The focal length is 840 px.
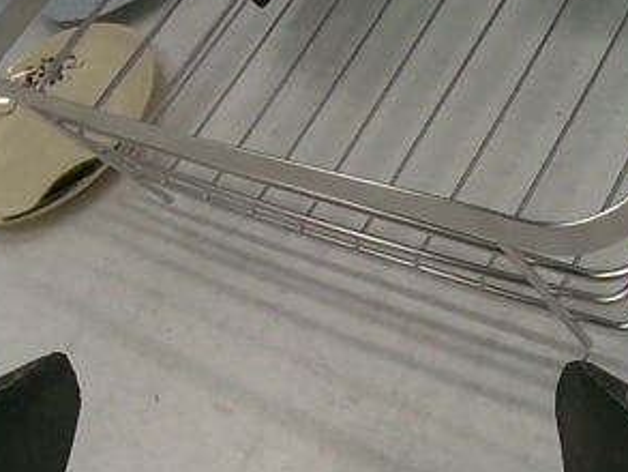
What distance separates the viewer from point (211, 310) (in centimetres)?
39.1

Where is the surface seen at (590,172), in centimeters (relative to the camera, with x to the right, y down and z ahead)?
(11.4, -2.6, 34.4)

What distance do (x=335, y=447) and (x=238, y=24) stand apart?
0.928 ft

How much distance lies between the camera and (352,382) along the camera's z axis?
0.337 m

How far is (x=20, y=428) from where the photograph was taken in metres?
0.124

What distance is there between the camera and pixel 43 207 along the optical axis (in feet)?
1.573

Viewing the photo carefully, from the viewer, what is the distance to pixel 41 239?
47.4 cm

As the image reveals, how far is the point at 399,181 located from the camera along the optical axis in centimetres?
38.6

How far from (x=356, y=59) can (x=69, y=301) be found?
19.5cm

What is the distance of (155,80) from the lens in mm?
512

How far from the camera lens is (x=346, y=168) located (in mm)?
403

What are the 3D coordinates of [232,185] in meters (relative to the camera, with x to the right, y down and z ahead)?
(-0.041, -0.025, 0.431)

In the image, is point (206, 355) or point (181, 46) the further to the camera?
point (181, 46)

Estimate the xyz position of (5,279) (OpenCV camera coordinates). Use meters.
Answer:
(-0.169, 0.025, 0.467)

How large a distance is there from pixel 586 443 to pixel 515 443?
170 mm

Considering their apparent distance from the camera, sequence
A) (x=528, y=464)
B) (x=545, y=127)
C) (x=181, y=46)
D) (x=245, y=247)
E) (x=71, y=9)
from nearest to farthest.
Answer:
(x=528, y=464) < (x=545, y=127) < (x=245, y=247) < (x=181, y=46) < (x=71, y=9)

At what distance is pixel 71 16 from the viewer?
594 millimetres

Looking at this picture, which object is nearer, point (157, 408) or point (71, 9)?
point (157, 408)

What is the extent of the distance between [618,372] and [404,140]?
0.156m

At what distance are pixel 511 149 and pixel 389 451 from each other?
0.144 metres

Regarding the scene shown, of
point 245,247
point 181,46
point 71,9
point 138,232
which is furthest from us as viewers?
point 71,9

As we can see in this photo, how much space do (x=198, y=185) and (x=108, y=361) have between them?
0.326 ft

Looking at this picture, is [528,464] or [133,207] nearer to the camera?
[528,464]
